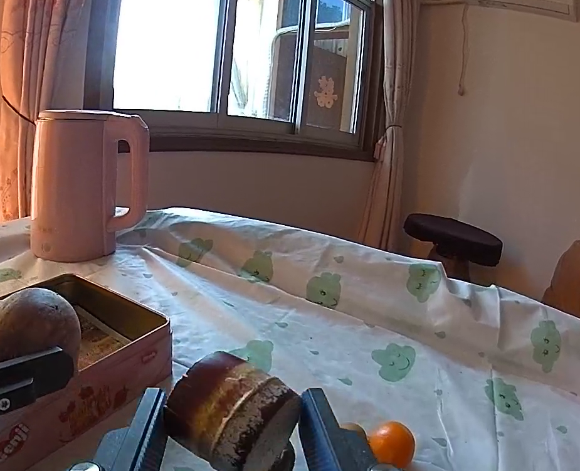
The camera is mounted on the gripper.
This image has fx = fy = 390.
Need depth of point (322,197) from the camera. [mm] Leave out the unit. 2159
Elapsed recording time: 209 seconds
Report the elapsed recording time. 209 seconds
between point (348,194) and the cut brown chunk at (234,428) which is further from camera point (348,194)
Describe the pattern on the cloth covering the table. scattered green cartoon-like shapes on white
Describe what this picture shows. A gripper holds a shiny brown piece with a pale, rough end above a cloth-covered table that also has a pink pitcher, an open box and a small orange fruit, with a window and a dark stool behind.
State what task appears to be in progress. picking up or moving a brown object with a gripper
How much farther off is point (153,40) than the table at (446,343) in mm? Leave out the unit. 900
